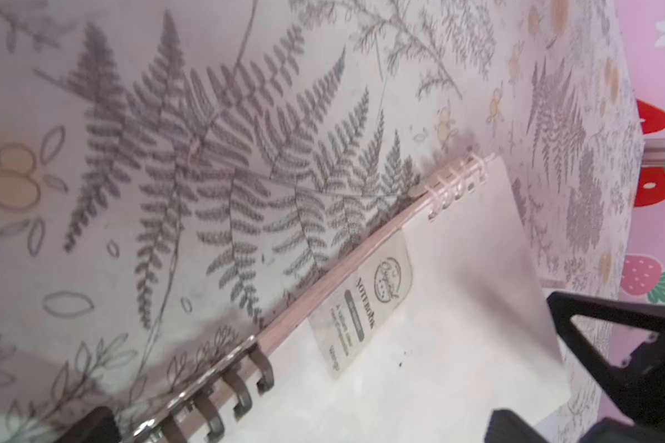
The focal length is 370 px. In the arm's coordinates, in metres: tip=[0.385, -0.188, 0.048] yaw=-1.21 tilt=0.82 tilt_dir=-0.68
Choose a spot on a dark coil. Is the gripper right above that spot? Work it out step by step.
Dark coil: pixel (213, 421)
Spot straight below the gripper: (244, 373)
Error right in the image ≈ -0.011 m
Error up in the image ≈ -0.011 m
Image right, in the arm's axes = (cos(yaw), sin(yaw)) = (cos(-1.21), sin(-1.21)) = (0.353, -0.936)
Image up, in the arm's axes = (-sin(yaw), cos(yaw)) = (0.936, 0.353)
Move = error right × image right + error up × image up = -0.011 × (0.353, -0.936) + (-0.011) × (0.936, 0.353) = (-0.014, 0.006) m
Target = tip + move = (0.385, -0.188) + (-0.014, 0.006) = (0.371, -0.182) m
Distance to move = √((-0.014)² + 0.006²) = 0.015 m
Lined up (within 0.02 m)? 0.015 < 0.02, so yes
